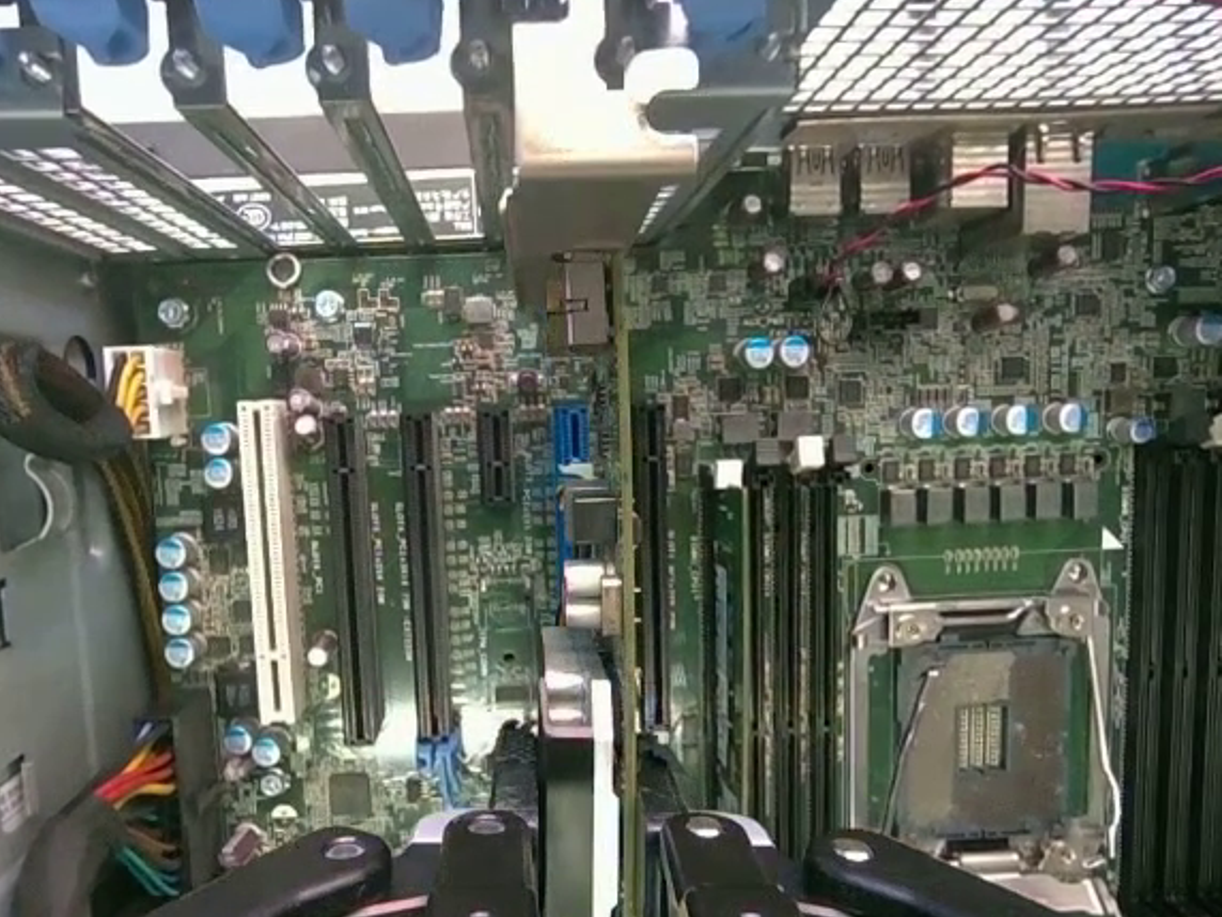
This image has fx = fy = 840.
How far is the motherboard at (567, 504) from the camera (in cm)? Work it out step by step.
True span ≈ 27.8 cm
Edges: (155, 480), (1141, 538)
Span in the image = √((1141 − 155)² + (538 − 480)²) = 988 px
Depth = focal length × true span ÷ span in the image = 840 × 27.8 ÷ 988 = 23.6 cm
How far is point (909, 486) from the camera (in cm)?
23.5
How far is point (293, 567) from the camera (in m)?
0.23
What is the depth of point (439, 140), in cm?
14.1
